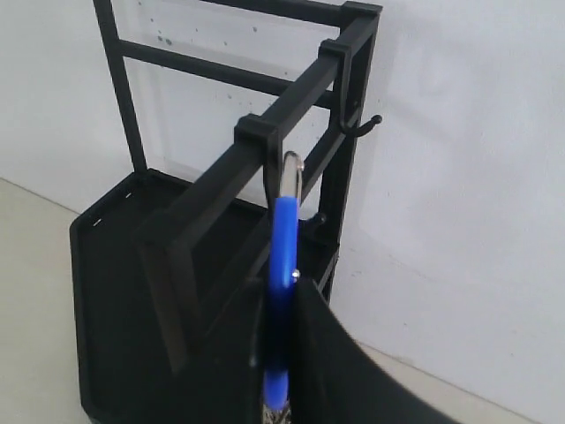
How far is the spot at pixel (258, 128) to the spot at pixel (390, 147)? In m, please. Just about 0.211 m.
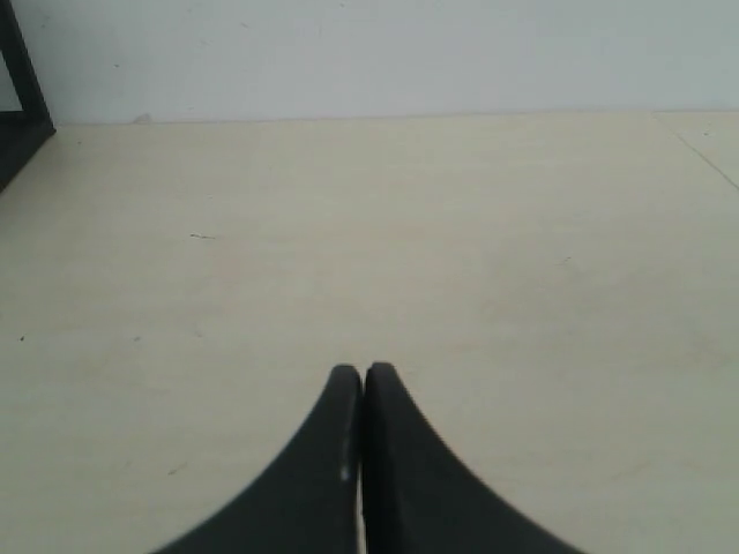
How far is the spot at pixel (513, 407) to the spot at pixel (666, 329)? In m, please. Just about 0.130 m.
